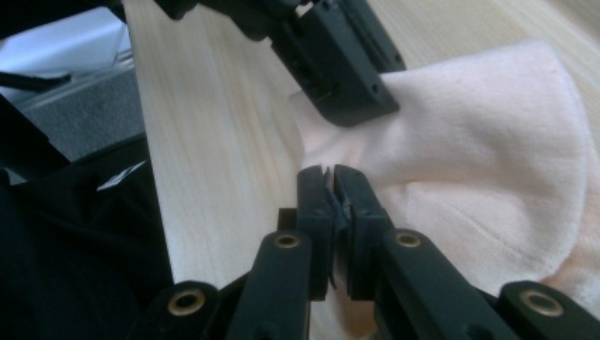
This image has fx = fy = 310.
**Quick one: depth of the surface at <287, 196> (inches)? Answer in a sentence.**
The surface at <287, 196> lies at roughly 5.0 inches from the camera.

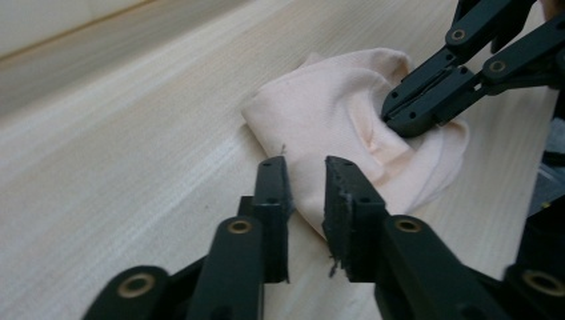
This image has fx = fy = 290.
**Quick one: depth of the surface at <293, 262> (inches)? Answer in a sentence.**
The surface at <293, 262> lies at roughly 4.7 inches from the camera.

